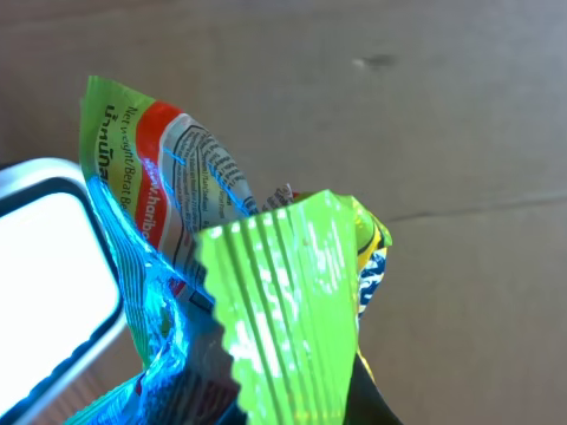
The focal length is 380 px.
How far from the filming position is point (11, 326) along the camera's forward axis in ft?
0.457

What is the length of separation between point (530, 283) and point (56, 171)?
29.0cm

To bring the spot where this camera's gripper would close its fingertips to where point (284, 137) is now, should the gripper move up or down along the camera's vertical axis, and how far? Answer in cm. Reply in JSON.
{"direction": "up", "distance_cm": 7.9}

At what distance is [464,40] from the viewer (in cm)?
20.1

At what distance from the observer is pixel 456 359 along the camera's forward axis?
0.934 feet

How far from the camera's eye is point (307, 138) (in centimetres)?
22.6

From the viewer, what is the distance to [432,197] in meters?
0.236

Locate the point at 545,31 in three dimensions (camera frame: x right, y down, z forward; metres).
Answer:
(0.143, -0.099, 0.197)

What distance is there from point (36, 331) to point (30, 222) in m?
0.040

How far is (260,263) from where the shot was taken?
6.3 centimetres

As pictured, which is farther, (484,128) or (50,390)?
(484,128)

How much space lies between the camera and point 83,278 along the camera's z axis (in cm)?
16.4

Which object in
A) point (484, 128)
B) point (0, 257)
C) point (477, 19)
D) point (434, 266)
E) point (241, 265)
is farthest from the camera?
point (434, 266)

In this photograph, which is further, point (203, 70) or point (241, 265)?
point (203, 70)

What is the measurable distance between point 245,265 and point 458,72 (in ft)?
0.652

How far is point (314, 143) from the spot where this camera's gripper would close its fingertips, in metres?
0.152

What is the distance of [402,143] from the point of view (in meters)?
0.224

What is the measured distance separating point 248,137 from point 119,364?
201 mm

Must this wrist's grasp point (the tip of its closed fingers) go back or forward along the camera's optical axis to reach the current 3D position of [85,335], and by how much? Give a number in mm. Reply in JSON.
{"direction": "forward", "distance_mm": 70}

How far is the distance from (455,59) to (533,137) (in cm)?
7.0

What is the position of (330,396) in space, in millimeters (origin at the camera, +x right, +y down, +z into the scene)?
(8, 32, 67)

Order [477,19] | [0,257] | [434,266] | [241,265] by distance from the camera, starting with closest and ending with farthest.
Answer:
1. [241,265]
2. [0,257]
3. [477,19]
4. [434,266]

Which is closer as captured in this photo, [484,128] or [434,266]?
[484,128]

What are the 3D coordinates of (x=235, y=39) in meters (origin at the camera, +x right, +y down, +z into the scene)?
(-0.026, -0.094, 0.208)

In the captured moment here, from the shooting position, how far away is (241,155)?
23.3cm

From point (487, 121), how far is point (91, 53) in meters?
0.227

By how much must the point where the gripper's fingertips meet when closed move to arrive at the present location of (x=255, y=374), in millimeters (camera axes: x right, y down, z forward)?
(-11, -9, -34)
